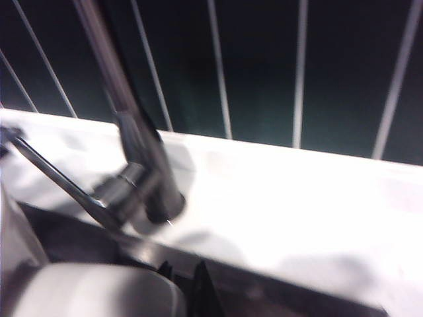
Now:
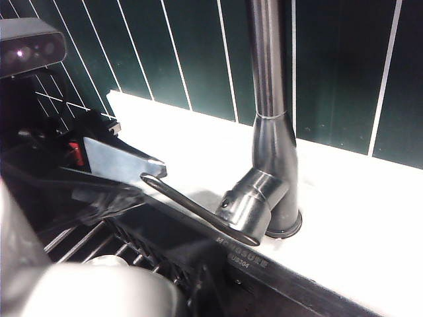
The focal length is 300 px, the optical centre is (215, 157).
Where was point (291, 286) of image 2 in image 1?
[172, 260]
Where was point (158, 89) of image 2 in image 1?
[38, 101]
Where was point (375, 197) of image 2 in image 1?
[240, 174]
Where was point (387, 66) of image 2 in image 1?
[219, 65]
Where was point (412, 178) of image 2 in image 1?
[260, 154]
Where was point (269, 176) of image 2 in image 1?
[139, 165]
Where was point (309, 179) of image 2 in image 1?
[190, 168]
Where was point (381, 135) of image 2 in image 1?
[231, 121]
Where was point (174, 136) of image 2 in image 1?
[65, 146]
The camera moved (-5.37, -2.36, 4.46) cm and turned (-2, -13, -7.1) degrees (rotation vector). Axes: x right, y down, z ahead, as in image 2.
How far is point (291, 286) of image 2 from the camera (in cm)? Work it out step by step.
Match in image 1: (172, 260)
Lens distortion: small
Without the rotation = (172, 260) rotated by (2, 13, 7.1) degrees = (229, 246)
Parallax in x = 229 - 291 = -62 px
Pixels from centre = 229 - 215 = 14 px
Depth = (focal length · move right - pixels from centre · move ahead) / parallax = (300 · (-5.37) - 14 · 4.46) / (-62) = (-1611 - 62.44) / (-62) = -1673.44 / (-62) = 27.0 cm
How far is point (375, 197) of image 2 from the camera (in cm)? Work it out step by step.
Match in image 1: (240, 174)
Lens distortion: small
Without the rotation = (240, 174) rotated by (2, 13, 7.1) degrees = (309, 171)
Parallax in x = 309 - 375 = -66 px
Pixels from centre = 309 - 215 = 94 px
Depth = (focal length · move right - pixels from centre · move ahead) / parallax = (300 · (-5.37) - 94 · 4.46) / (-66) = (-1611 - 419.24) / (-66) = -2030.24 / (-66) = 30.8 cm
